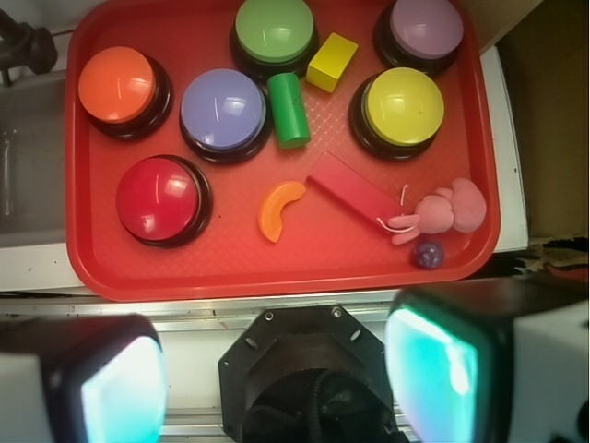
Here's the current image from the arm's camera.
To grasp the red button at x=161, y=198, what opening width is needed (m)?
I'd say 0.080 metres.
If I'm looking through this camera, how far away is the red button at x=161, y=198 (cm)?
It's 25.5 centimetres away.
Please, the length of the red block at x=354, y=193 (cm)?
around 8.5 centimetres
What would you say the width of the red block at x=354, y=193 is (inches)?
roughly 1.2 inches
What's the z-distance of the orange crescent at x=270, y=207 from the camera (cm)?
27.7 centimetres.
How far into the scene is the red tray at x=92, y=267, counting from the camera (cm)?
Its depth is about 27.5 centimetres.
